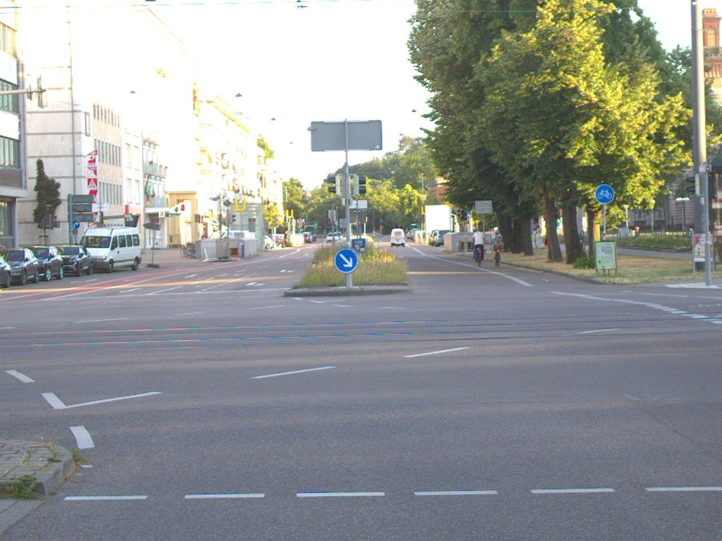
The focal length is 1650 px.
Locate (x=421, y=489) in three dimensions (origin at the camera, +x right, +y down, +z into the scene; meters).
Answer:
(0.37, 1.36, 10.31)

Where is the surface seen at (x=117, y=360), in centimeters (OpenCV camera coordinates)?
(-294, 107, 1999)

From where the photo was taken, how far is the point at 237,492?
10.2m

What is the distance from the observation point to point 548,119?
6017 centimetres

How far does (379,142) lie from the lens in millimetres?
46144

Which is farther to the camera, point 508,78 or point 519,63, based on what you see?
point 508,78

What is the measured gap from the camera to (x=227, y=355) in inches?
815

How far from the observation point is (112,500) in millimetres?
9949

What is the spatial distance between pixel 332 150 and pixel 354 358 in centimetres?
2672

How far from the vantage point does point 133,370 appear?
18640 millimetres

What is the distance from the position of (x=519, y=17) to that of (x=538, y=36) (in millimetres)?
9132

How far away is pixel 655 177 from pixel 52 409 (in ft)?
153

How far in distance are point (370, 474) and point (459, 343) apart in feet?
36.2

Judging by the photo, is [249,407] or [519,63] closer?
[249,407]

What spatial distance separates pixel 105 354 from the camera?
2096cm

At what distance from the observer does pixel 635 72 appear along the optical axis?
61.1m

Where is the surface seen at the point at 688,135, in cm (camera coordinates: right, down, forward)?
(1207, -495, 6080)

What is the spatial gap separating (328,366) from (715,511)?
9833 mm

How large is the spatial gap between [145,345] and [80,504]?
1346 cm

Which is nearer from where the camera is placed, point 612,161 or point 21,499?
point 21,499

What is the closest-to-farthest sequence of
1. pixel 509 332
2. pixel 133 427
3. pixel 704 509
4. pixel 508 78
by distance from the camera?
pixel 704 509
pixel 133 427
pixel 509 332
pixel 508 78

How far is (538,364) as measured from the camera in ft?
61.7

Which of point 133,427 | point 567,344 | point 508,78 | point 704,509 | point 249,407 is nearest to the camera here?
point 704,509
